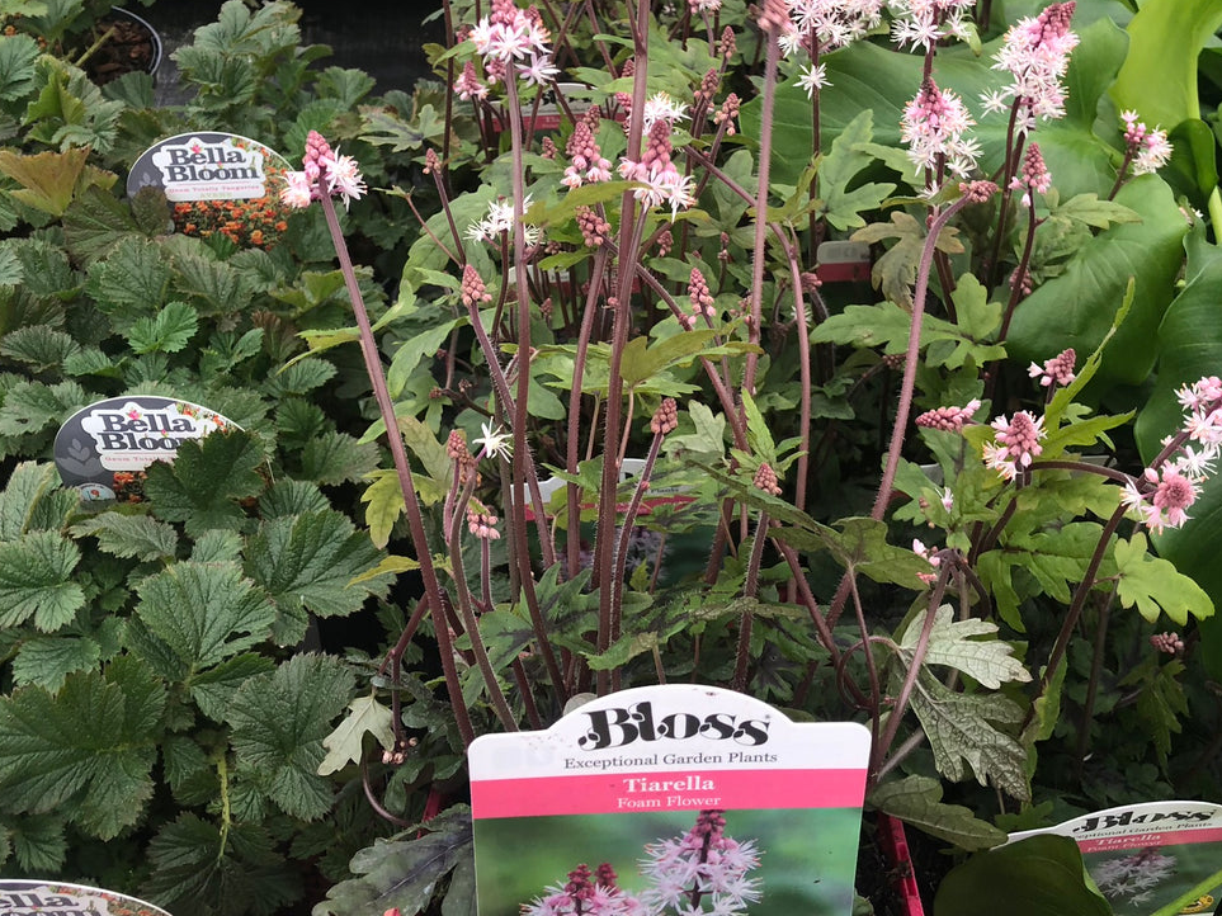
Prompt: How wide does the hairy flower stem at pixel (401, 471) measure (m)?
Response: 0.004 m or so.

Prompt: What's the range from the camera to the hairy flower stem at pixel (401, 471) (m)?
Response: About 0.638 m.

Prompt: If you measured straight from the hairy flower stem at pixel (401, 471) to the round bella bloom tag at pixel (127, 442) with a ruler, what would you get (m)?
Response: 0.215 m or so.

